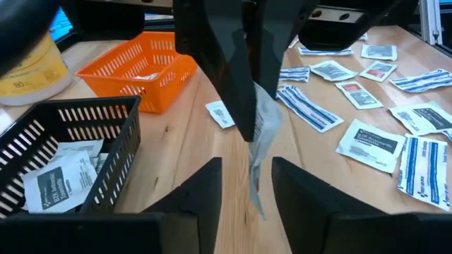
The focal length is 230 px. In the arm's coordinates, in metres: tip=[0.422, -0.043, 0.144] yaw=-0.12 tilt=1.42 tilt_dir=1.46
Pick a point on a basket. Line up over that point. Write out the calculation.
Basket: pixel (145, 56)
Spot straight below the gripper: (248, 168)
Error right in the image ≈ -0.154 m
Error up in the image ≈ 0.317 m
Image right, in the arm's axes = (cos(yaw), sin(yaw)) = (cos(-0.12), sin(-0.12)) = (0.993, -0.120)
Image up, in the arm's axes = (-sin(yaw), cos(yaw)) = (0.120, 0.993)
Move = error right × image right + error up × image up = -0.154 × (0.993, -0.120) + 0.317 × (0.120, 0.993) = (-0.115, 0.333) m
Goal = tip + move = (0.422, -0.043) + (-0.115, 0.333) = (0.307, 0.290) m
Length of the move = √((-0.115)² + 0.333²) = 0.352 m
Lined up to begin with (within 0.02 m)? 0.352 ≥ 0.02, so no
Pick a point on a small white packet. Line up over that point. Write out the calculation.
Small white packet: pixel (422, 182)
Spot straight below the gripper: (248, 168)
Error right in the image ≈ 0.153 m
Error up in the image ≈ 0.063 m, after correcting for the viewing angle (in raw pixels, the point is below the landing spot)
Image right, in the arm's axes = (cos(yaw), sin(yaw)) = (cos(-0.12), sin(-0.12)) = (0.993, -0.120)
Image up, in the arm's axes = (-sin(yaw), cos(yaw)) = (0.120, 0.993)
Move = error right × image right + error up × image up = 0.153 × (0.993, -0.120) + 0.063 × (0.120, 0.993) = (0.159, 0.044) m
Goal = tip + move = (0.422, -0.043) + (0.159, 0.044) = (0.581, 0.001) m
Length of the move = √(0.159² + 0.044²) = 0.165 m
Lined up to begin with (within 0.02 m)? 0.165 ≥ 0.02, so no
